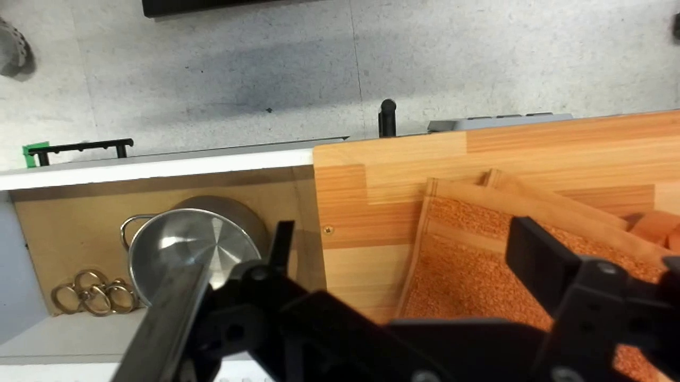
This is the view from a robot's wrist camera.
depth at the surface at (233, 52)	85 cm
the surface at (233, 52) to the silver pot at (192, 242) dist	59 cm
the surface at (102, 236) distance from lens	40 cm
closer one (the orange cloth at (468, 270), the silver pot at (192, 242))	The orange cloth
